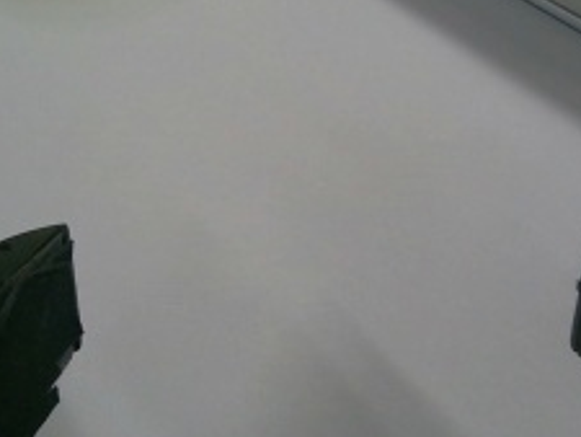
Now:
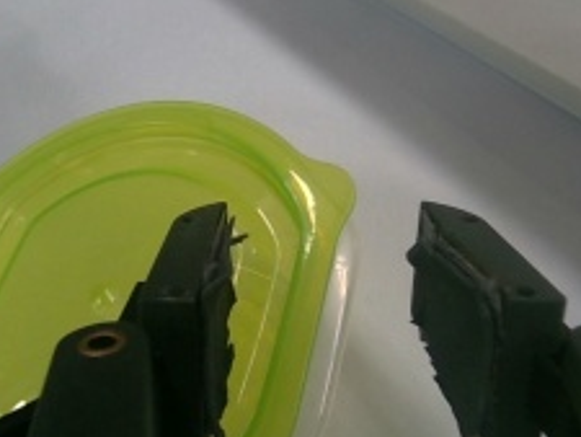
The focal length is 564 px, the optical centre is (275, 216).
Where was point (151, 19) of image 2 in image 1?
out of view
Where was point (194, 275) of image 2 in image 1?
on the gripper
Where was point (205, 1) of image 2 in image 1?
out of view
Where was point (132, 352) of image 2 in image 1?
on the gripper
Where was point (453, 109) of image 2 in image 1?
out of view
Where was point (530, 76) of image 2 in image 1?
out of view
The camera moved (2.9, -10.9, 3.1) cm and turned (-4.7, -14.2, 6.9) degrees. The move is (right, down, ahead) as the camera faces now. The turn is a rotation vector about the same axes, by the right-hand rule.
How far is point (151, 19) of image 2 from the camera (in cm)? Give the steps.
In image 1: out of view, so can't triangulate
Depth by eye ≈ 26.7 cm
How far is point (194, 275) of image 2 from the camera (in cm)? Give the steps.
In image 1: it moves with the camera, so can't triangulate
Depth by eye ≈ 8.0 cm
